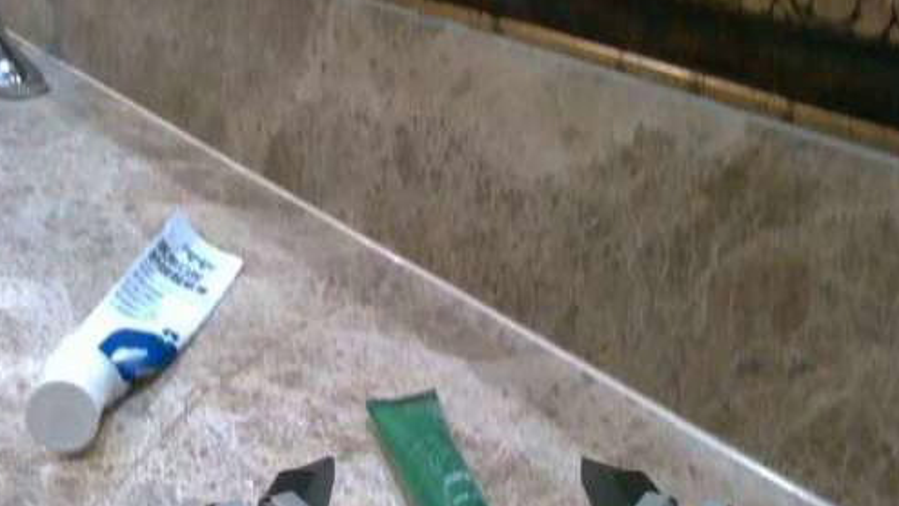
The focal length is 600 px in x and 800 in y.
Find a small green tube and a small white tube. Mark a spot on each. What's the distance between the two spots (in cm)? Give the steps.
Small green tube: pixel (446, 499), depth ~ 23.8 cm
Small white tube: pixel (151, 313), depth ~ 32.3 cm
Difference in the image plane ~ 16.7 cm
Depth difference = 32.3 - 23.8 = 8.5 cm
Total distance = sqrt(difference in the image plane**2 + depth difference**2) = sqrt(16.7**2 + 8.5**2) = 18.7 cm
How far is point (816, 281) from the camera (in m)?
0.256
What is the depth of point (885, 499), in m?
0.257
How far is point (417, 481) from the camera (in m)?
0.252
